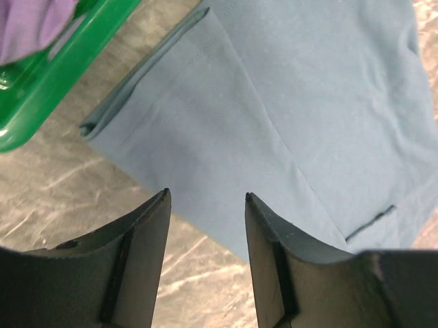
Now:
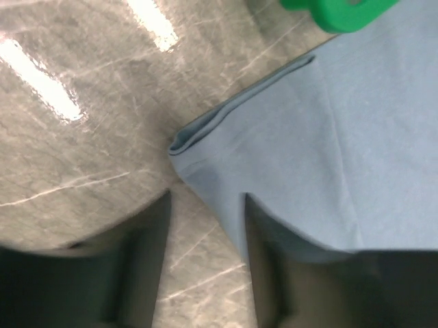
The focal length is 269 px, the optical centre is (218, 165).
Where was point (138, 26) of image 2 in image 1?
out of view
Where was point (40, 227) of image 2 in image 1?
out of view
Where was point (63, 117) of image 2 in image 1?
out of view
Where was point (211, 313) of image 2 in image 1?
out of view
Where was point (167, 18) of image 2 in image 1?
out of view
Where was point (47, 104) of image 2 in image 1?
out of view
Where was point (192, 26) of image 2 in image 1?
out of view
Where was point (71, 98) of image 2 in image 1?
out of view
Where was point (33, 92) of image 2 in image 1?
out of view
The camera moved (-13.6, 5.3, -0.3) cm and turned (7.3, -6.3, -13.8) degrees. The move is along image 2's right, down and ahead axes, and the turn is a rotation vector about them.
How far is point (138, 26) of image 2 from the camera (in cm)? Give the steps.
Match in image 1: out of view, so can't triangulate
Estimated depth ≈ 15.3 cm
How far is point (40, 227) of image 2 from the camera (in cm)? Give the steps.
Match in image 1: out of view, so can't triangulate
Estimated depth ≈ 18.2 cm
